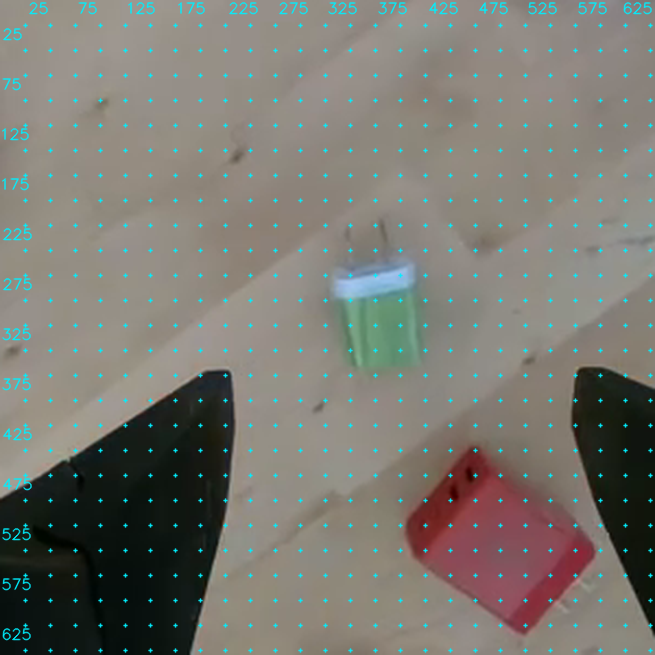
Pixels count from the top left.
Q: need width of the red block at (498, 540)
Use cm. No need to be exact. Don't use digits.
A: Six centimetres
